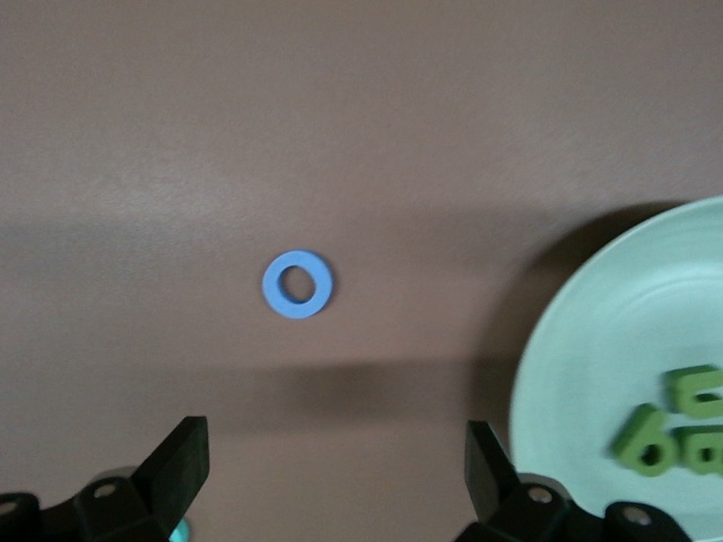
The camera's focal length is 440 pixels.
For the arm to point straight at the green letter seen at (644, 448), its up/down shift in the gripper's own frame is 1.1 in down.
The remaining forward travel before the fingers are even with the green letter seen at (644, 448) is 2.0 in.
